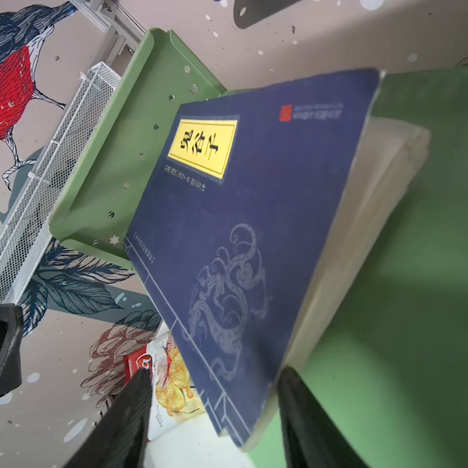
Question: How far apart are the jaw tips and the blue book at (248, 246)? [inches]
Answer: I'd put it at 2.1 inches.

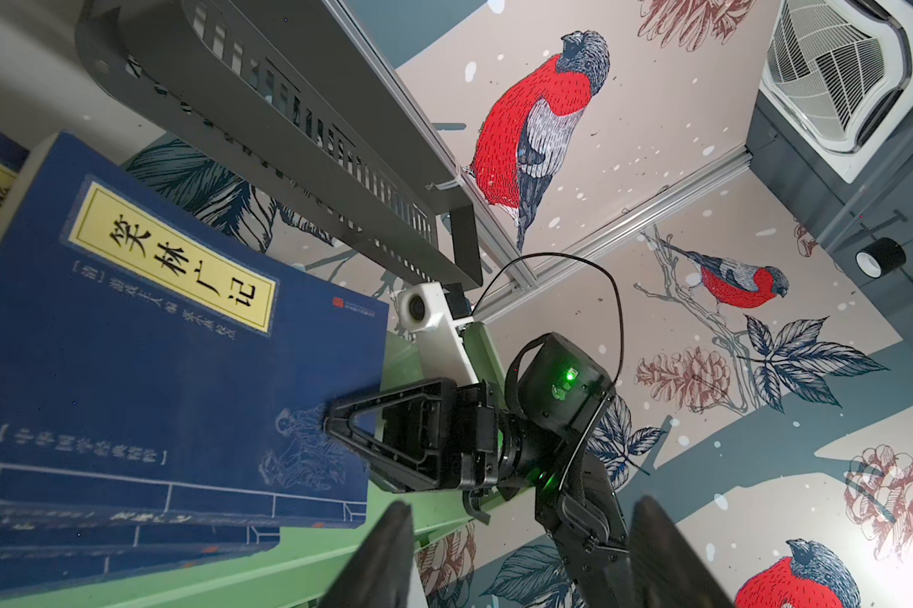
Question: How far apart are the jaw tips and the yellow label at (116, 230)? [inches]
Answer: I'd put it at 7.8 inches.

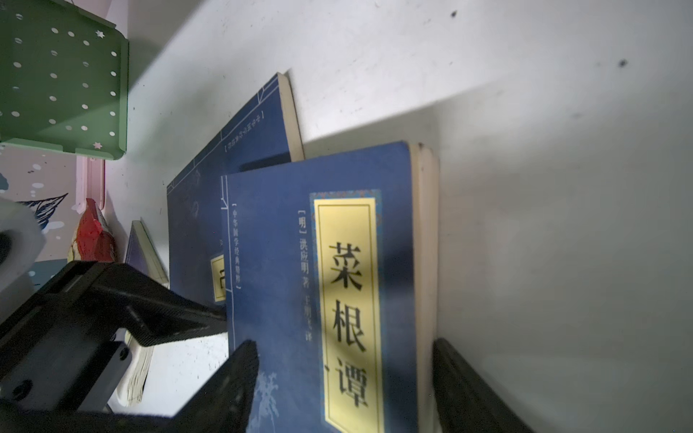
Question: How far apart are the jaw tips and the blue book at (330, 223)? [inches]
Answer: I'd put it at 1.9 inches.

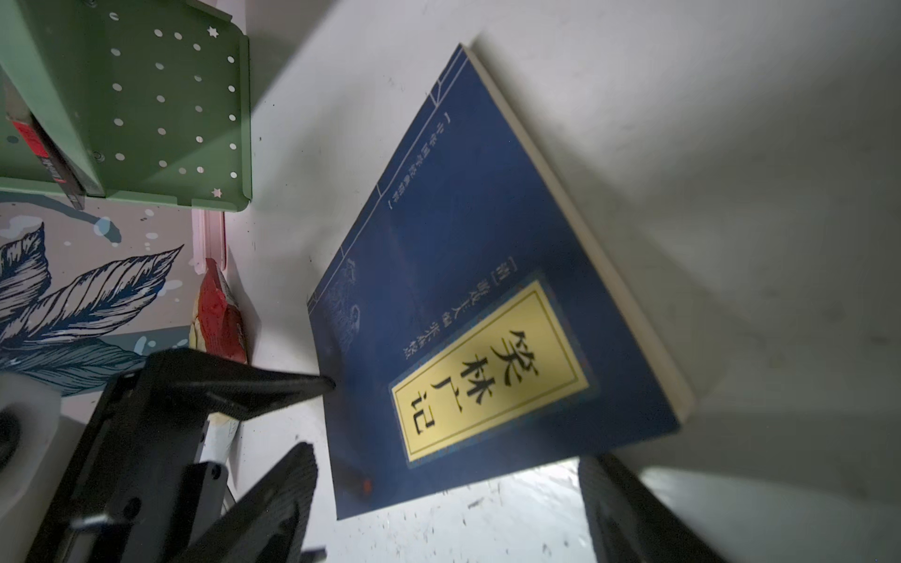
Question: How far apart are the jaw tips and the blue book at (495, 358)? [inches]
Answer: I'd put it at 1.2 inches.

